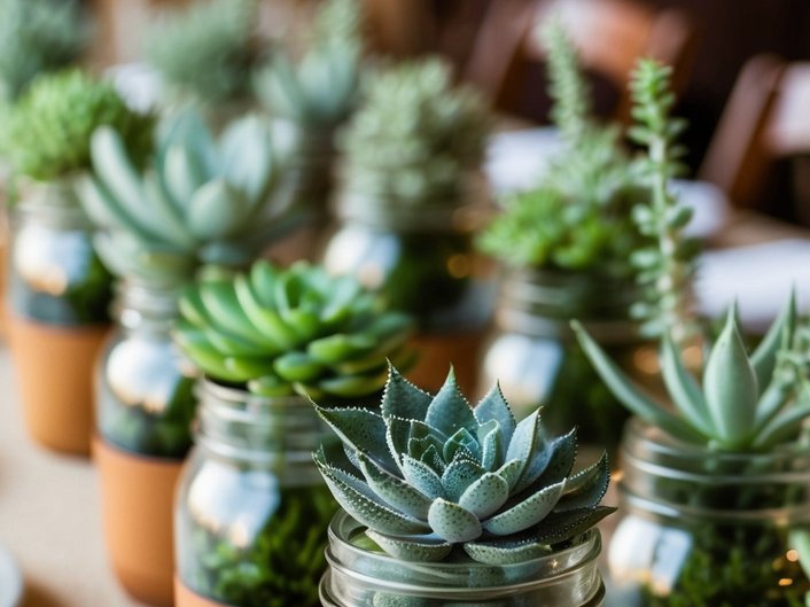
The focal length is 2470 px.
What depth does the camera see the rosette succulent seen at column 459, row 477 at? about 65.4 cm
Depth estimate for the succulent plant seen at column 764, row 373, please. about 77.8 cm
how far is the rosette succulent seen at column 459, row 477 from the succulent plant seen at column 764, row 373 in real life about 15.9 cm
